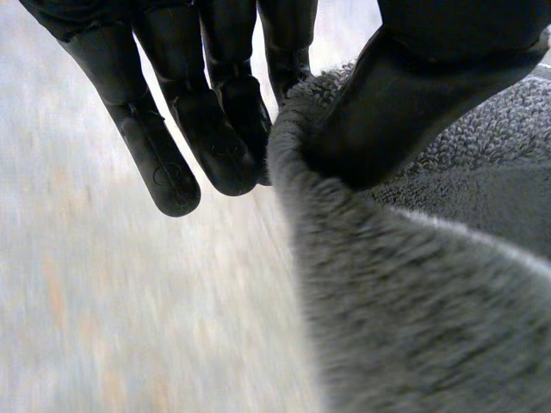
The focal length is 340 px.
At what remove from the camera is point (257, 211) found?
0.594m

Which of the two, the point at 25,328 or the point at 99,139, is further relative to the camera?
the point at 99,139

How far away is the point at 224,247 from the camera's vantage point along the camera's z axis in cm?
55.7

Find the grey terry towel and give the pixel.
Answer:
[413, 327]

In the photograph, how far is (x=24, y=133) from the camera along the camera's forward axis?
21.16 inches

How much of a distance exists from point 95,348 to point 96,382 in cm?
4.3

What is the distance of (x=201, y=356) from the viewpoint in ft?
1.619

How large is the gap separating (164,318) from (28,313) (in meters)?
0.179

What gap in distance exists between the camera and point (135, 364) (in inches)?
18.45

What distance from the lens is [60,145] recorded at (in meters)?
0.549

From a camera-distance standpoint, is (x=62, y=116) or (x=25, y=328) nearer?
(x=25, y=328)

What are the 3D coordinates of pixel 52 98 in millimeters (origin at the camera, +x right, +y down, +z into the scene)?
(-382, -189, 571)

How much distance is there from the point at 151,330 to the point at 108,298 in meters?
0.080

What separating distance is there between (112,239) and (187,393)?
0.832 ft

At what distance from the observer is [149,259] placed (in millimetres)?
526

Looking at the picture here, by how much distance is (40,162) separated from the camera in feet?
1.739

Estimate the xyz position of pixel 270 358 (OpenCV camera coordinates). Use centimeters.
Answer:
(-0.8, 22.7, 51.2)
